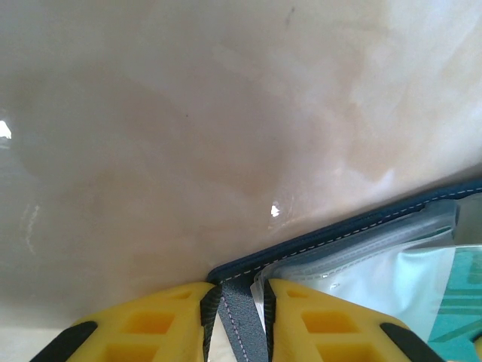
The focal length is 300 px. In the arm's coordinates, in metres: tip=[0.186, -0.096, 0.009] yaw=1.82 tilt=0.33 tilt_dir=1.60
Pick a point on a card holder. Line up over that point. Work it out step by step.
Card holder: at (238, 313)
Spot straight below the gripper: (238, 291)
Gap right in the image ≈ -0.001 m
Gap up in the image ≈ -0.008 m
Image right, in the arm's axes = (cos(yaw), sin(yaw)) = (cos(1.82), sin(1.82)) = (-0.247, 0.969)
Image up, in the arm's axes = (-sin(yaw), cos(yaw)) = (-0.969, -0.247)
Move = gap right × image right + gap up × image up = -0.001 × (-0.247, 0.969) + (-0.008) × (-0.969, -0.247) = (0.008, 0.001) m
Goal = tip + move = (0.186, -0.096) + (0.008, 0.001) = (0.194, -0.095) m
Distance to move = √(0.008² + 0.001²) = 0.008 m
Lined up already (within 0.02 m)? 0.008 < 0.02, so yes
